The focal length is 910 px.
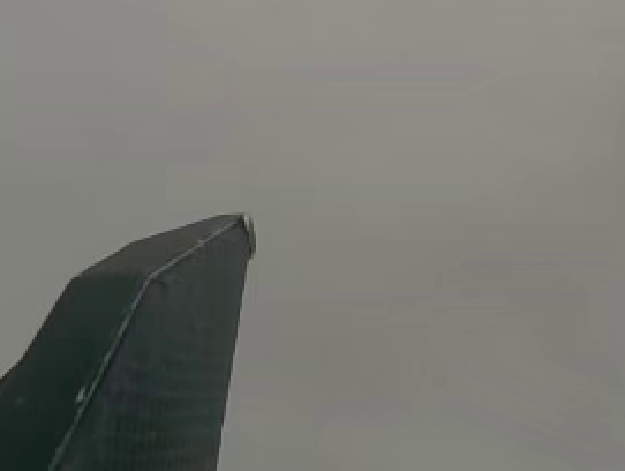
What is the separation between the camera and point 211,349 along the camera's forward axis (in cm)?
9.1

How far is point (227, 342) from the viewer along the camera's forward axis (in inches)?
3.81

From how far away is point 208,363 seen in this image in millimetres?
90

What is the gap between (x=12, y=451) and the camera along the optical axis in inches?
2.49

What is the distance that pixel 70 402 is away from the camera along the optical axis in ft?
0.214
